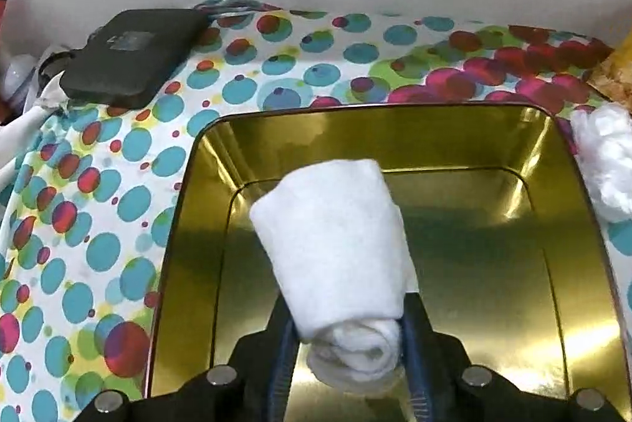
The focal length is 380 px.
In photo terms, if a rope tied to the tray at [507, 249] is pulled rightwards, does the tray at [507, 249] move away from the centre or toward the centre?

away from the centre

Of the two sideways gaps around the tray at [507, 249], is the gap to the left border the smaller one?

no

